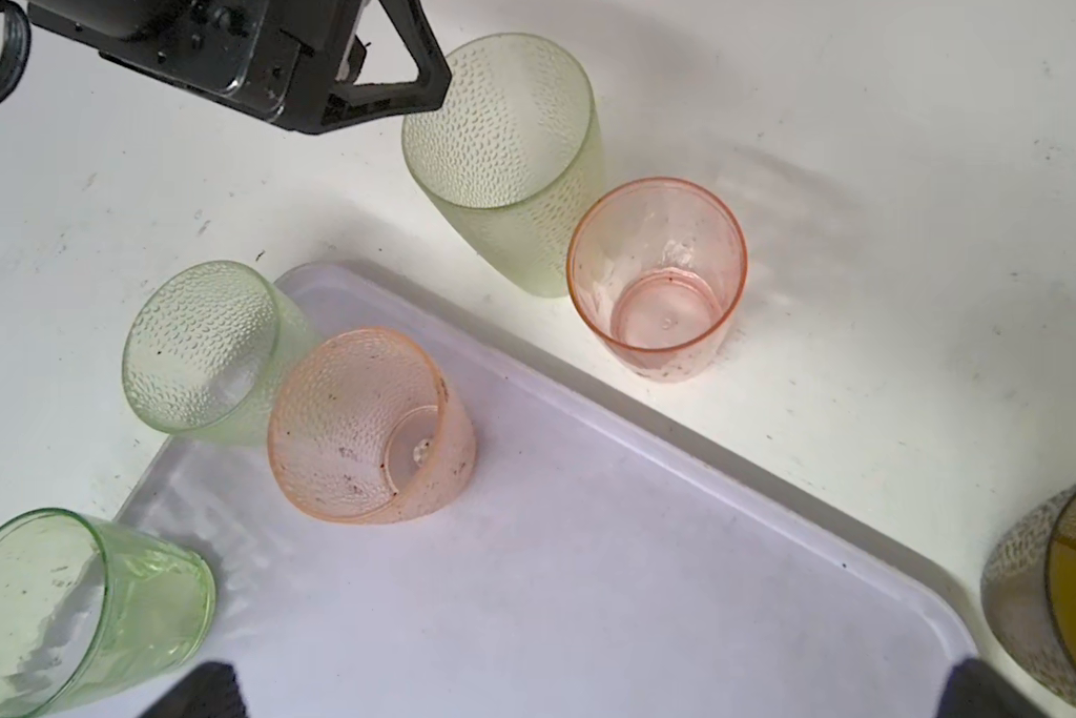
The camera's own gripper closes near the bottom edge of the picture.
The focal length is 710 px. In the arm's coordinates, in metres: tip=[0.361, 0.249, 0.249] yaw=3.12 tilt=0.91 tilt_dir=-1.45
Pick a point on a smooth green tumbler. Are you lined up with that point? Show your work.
Smooth green tumbler: at (44, 618)
Where the gripper would land if lowered vertically: (685, 653)
Offset right in the image ≈ -0.286 m
Offset up in the image ≈ 0.015 m
Image right, in the arm's axes = (cos(yaw), sin(yaw)) = (cos(3.12), sin(3.12)) = (-1.000, 0.022)
Image up, in the arm's axes = (-sin(yaw), cos(yaw)) = (-0.022, -1.000)
Move = offset right × image right + offset up × image up = -0.286 × (-1.000, 0.022) + 0.015 × (-0.022, -1.000) = (0.286, -0.021) m
Goal = tip + move = (0.361, 0.249) + (0.286, -0.021) = (0.647, 0.228) m
Length of the move = √(0.286² + (-0.021)²) = 0.287 m
Lined up (within 0.02 m)? 0.287 ≥ 0.02, so no
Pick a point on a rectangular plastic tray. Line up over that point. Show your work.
Rectangular plastic tray: at (591, 692)
Where the gripper would land if lowered vertically: (685, 653)
Offset right in the image ≈ -0.041 m
Offset up in the image ≈ -0.014 m
Image right, in the arm's axes = (cos(yaw), sin(yaw)) = (cos(3.12), sin(3.12)) = (-1.000, 0.022)
Image up, in the arm's axes = (-sin(yaw), cos(yaw)) = (-0.022, -1.000)
Move = offset right × image right + offset up × image up = -0.041 × (-1.000, 0.022) + (-0.014) × (-0.022, -1.000) = (0.041, 0.013) m
Goal = tip + move = (0.361, 0.249) + (0.041, 0.013) = (0.402, 0.262) m
Length of the move = √(0.041² + 0.013²) = 0.043 m
Lined up before the move (within 0.02 m)? 0.043 ≥ 0.02, so no
